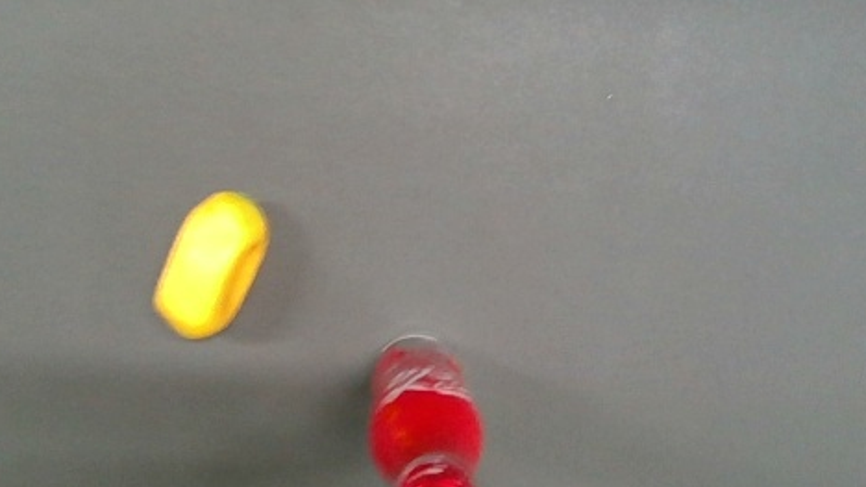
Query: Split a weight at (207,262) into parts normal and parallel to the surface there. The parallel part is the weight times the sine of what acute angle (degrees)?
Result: 5°.
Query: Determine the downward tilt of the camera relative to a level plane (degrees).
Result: 83°.
